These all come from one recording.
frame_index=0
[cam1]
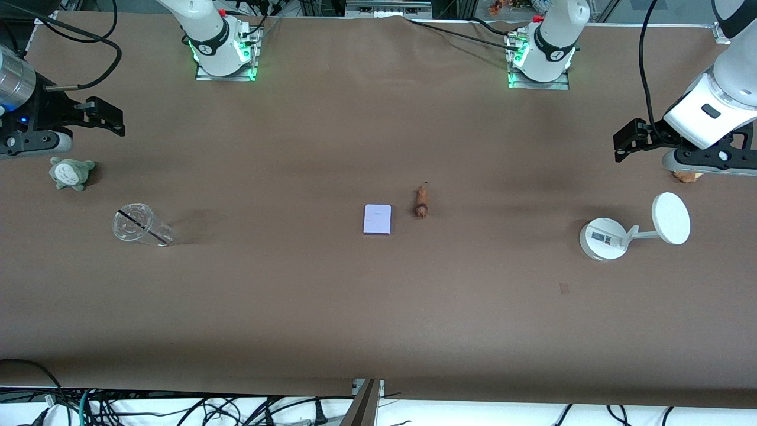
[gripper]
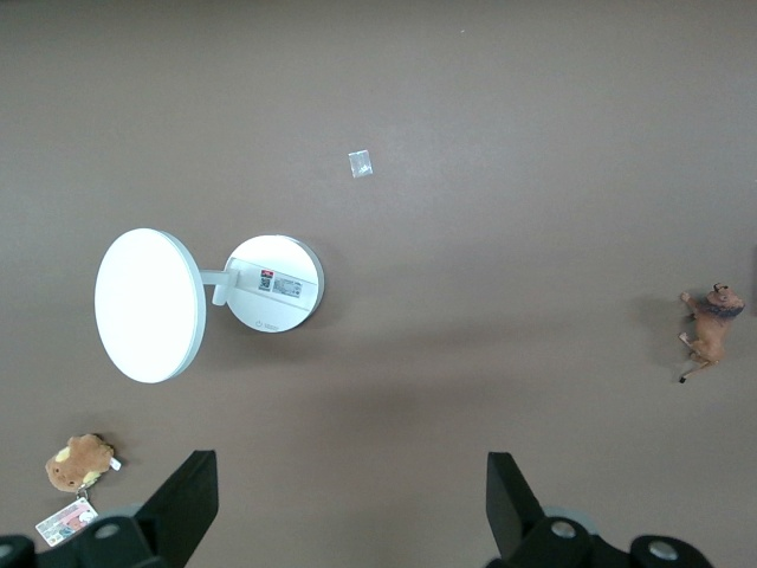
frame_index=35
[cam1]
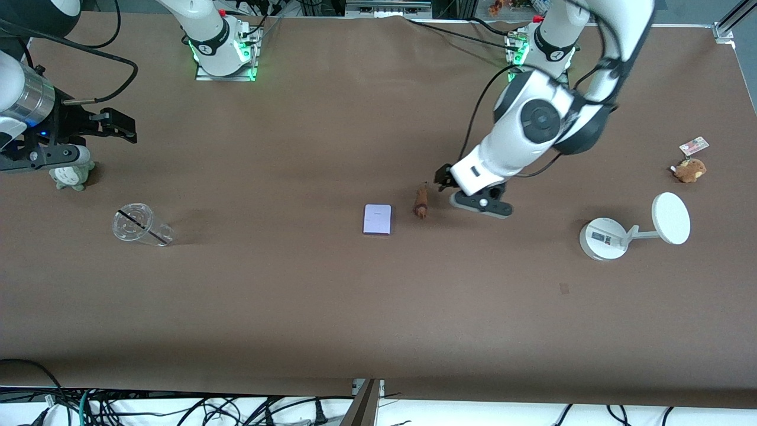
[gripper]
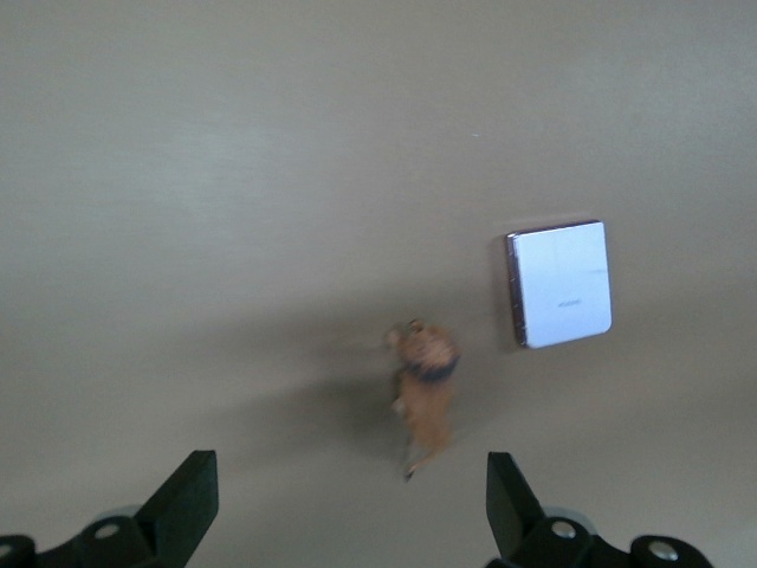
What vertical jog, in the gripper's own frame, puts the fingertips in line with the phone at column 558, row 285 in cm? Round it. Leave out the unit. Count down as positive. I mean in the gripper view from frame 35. -5
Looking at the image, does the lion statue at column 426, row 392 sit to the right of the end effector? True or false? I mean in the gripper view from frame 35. True.
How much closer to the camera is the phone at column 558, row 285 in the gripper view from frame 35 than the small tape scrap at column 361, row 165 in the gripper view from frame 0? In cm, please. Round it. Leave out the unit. 22
